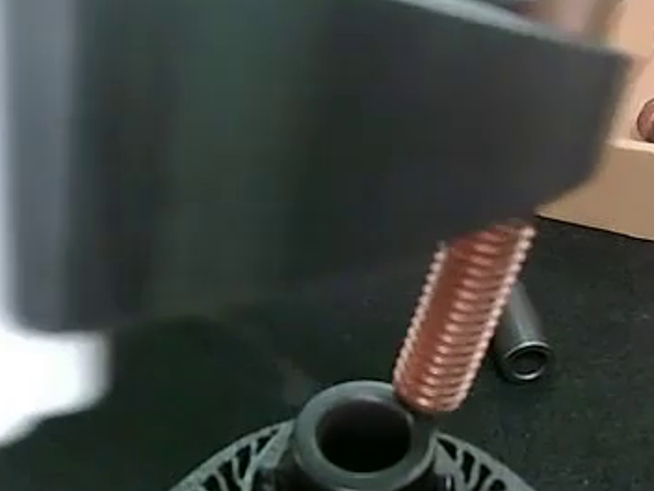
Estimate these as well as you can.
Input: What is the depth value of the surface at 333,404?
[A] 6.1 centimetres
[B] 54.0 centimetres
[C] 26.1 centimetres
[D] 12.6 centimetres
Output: D
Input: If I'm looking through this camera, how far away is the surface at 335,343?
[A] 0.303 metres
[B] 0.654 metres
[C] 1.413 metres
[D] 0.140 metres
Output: A
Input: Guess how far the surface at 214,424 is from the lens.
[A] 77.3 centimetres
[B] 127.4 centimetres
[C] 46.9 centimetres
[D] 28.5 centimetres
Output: D
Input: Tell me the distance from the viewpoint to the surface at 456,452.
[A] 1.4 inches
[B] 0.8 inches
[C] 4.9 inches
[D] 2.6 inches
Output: C
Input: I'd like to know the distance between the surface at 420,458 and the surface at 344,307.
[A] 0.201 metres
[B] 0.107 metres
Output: A
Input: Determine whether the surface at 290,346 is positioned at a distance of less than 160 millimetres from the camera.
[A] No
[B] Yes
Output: A
